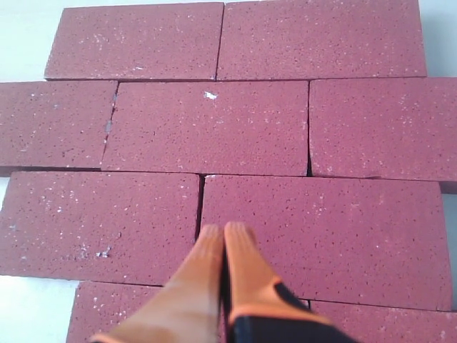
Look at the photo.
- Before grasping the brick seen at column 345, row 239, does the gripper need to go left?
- nope
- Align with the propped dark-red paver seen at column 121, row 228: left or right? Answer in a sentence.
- I'm going with left.
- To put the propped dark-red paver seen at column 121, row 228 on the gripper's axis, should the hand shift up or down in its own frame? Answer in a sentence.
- The gripper should go down.
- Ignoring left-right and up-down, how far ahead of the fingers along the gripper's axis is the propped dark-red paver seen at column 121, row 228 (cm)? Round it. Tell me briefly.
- 24 cm or so.
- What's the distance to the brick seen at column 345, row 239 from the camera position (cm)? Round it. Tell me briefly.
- Estimated at 35 cm.
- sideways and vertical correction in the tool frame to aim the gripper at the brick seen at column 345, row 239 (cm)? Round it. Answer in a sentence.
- You'd move 12 cm right and 13 cm down.
